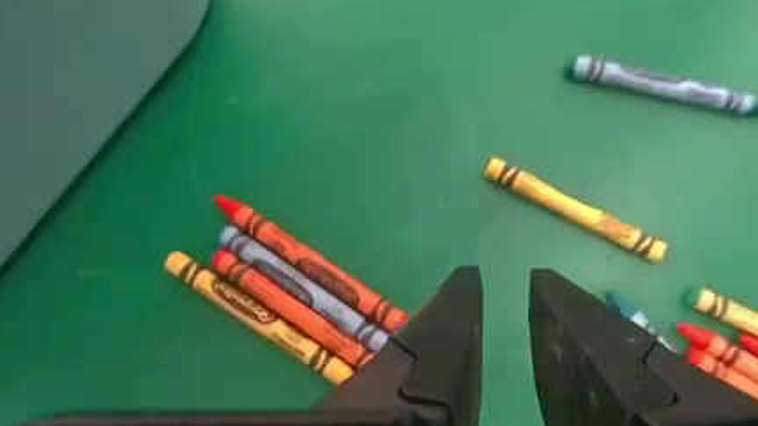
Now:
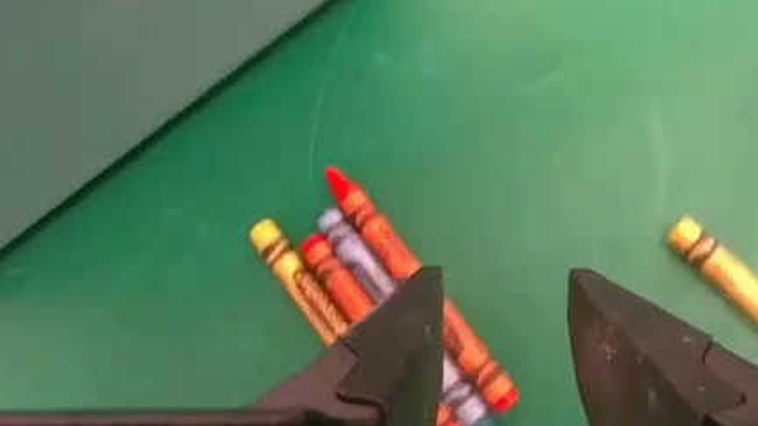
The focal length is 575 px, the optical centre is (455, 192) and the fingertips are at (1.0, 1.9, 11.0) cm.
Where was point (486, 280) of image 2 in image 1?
[365, 242]
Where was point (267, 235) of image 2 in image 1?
[180, 261]
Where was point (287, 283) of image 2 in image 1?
[207, 294]
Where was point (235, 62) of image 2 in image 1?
[110, 131]
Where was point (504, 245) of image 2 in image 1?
[370, 214]
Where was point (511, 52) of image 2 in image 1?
[335, 68]
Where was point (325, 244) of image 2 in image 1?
[230, 254]
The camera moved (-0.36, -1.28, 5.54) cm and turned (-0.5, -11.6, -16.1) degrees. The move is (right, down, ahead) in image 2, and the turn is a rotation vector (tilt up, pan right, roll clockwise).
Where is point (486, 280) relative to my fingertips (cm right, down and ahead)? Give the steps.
Same point in image 1: (365, 242)
Lens distortion: small
With the camera's turn undone = (365, 242) rotated by (0.5, 11.6, 16.1) degrees = (471, 226)
Shift in y = 226 - 280 = -54 px
Pixels from centre = 226 - 192 = 34 px
Depth = (focal length × move down - pixels from centre × move ahead) / shift = (575 × (-1.28) - 34 × 5.54) / (-54) = (-736 - 188.36) / (-54) = -924.36 / (-54) = 17.1 cm
Right of the camera = (x - centre x) × depth / focal length = (486 - 455) × 17.1 / 575 = 0.9 cm
Down from the camera = (y - centre y) × depth / focal length = (280 - 192) × 17.1 / 575 = 2.6 cm
Offset = (right, down, depth) - fingertips = (0.9, 2.6, 17.1) - (1.0, 1.9, 11.0) = (-0.1, 0.7, 6.1) cm
Between the fingers? no
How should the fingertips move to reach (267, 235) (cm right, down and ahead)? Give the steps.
Same point in image 1: (180, 261)
Lens distortion: small
With the camera's turn undone = (180, 261) rotated by (0.5, 11.6, 16.1) degrees = (304, 193)
Shift in y = 193 - 235 = -42 px
Pixels from centre = 193 - 192 = 1 px
Depth = (focal length × move down - pixels from centre × move ahead) / shift = (575 × (-1.28) - 1 × 5.54) / (-42) = (-736 - 5.54) / (-42) = -741.54 / (-42) = 17.7 cm
Right of the camera = (x - centre x) × depth / focal length = (267 - 455) × 17.7 / 575 = -5.8 cm
Down from the camera = (y - centre y) × depth / focal length = (235 - 192) × 17.7 / 575 = 1.3 cm
Offset = (right, down, depth) - fingertips = (-5.8, 1.3, 17.7) - (1.0, 1.9, 11.0) = (-6.8, -0.6, 6.7) cm
Between the fingers? no
